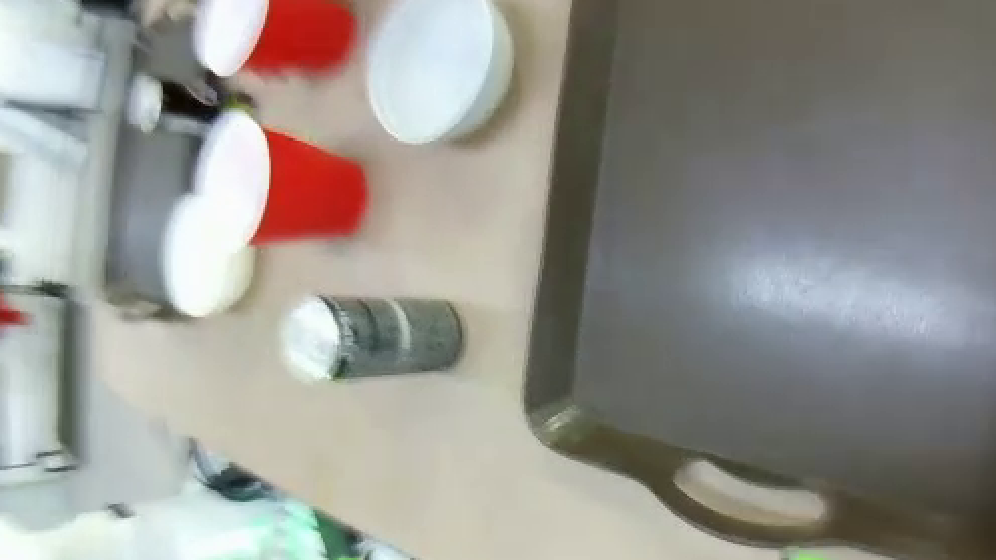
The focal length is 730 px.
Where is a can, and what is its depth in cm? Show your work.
Location: (374, 338)
Opposite edges: (372, 298), (372, 376)
Apparent size = 376 − 298 = 78 px
True size ≈ 4.8 cm
Depth = focal length × true size / apparent size = 730 × 4.8 / 78 = 44.9 cm
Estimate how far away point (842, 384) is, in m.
0.350
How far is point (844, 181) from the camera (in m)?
0.341
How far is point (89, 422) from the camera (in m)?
3.112
